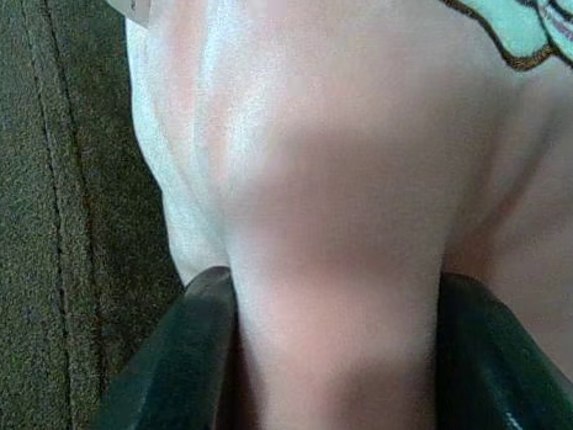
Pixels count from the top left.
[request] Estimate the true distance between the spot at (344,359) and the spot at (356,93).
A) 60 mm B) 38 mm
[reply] B
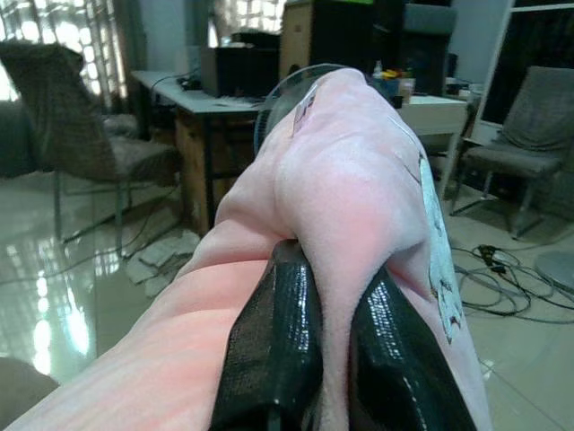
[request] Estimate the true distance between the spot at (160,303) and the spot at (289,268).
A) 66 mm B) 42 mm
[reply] A
